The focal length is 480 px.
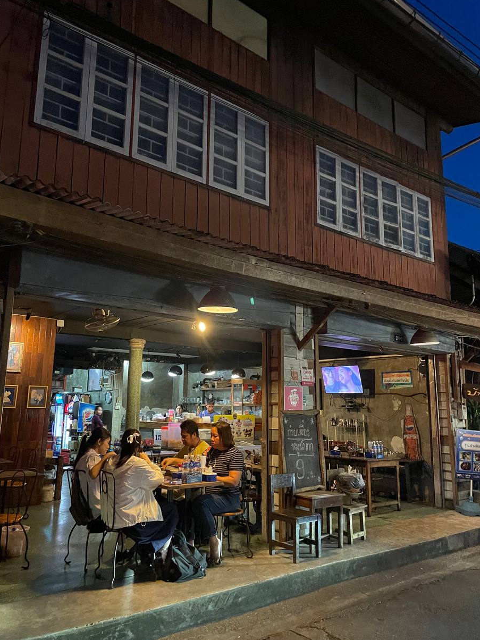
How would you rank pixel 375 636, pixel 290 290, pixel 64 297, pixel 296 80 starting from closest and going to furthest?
pixel 375 636 → pixel 64 297 → pixel 290 290 → pixel 296 80

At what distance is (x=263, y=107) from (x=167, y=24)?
6.18ft

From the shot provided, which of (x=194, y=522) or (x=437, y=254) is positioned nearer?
(x=194, y=522)

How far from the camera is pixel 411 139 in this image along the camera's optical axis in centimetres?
1027

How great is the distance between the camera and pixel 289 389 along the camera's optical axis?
724 cm

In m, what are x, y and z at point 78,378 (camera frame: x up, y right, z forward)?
(-2.66, -7.37, 22.07)

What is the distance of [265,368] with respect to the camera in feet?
24.2

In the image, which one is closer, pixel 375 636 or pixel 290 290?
pixel 375 636

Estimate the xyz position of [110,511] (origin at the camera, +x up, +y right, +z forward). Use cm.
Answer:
(-204, -138, 514)

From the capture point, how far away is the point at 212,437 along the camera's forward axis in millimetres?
6622

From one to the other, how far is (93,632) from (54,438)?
13019 mm

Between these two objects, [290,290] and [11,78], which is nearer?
[11,78]

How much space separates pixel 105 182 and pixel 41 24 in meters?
1.94

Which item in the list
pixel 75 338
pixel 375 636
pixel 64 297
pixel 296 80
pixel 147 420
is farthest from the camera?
pixel 147 420

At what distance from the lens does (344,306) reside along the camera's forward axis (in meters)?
7.60

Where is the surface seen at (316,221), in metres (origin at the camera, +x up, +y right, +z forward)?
(1.67, 1.30, 8.22)

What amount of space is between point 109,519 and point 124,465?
22.6 inches

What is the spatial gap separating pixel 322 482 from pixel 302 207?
4.41m

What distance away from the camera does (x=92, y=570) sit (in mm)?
5556

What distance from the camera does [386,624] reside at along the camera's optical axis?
4840 millimetres

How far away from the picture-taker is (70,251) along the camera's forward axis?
208 inches

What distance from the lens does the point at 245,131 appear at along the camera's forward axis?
7.55m

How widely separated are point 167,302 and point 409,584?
463 centimetres
